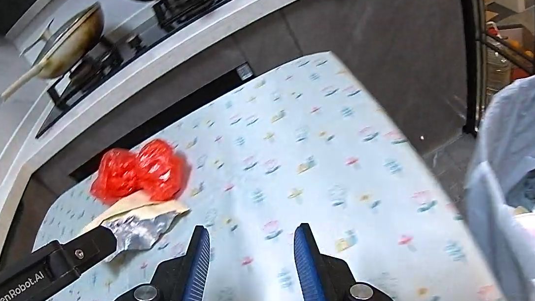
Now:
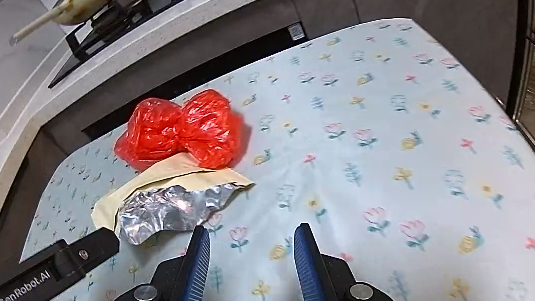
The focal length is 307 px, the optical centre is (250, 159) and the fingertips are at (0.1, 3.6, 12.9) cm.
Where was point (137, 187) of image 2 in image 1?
[105, 218]
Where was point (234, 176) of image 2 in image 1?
[176, 205]
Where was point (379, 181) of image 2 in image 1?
[278, 201]
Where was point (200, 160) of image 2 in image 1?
[151, 195]
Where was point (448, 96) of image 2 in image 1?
[344, 122]
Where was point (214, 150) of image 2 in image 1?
[160, 187]
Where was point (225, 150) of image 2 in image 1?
[168, 186]
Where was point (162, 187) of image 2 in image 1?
[123, 217]
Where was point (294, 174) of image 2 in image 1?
[217, 201]
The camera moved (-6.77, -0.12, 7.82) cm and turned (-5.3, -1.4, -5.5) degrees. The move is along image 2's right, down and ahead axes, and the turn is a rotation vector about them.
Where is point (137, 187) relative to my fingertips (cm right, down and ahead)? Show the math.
Same point in image 1: (105, 218)
Lens distortion: too large to triangulate
Depth by eye ≈ 26.0 cm
Right of the camera ≈ -10.1 cm
Down from the camera ≈ 2.5 cm
From the fingertips = (right, down, depth) - fingertips = (-10.1, 2.5, 26.0) - (0.1, 3.6, 12.9) = (-10.2, -1.1, 13.1) cm
Between the fingers? no
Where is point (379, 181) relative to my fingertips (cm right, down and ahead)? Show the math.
Same point in image 1: (278, 201)
Lens distortion: too large to triangulate
Depth by eye ≈ 21.9 cm
Right of the camera ≈ 9.9 cm
Down from the camera ≈ 1.7 cm
From the fingertips = (right, down, depth) - fingertips = (9.9, 1.7, 21.9) - (0.1, 3.6, 12.9) = (9.8, -1.9, 9.0) cm
Between the fingers? no
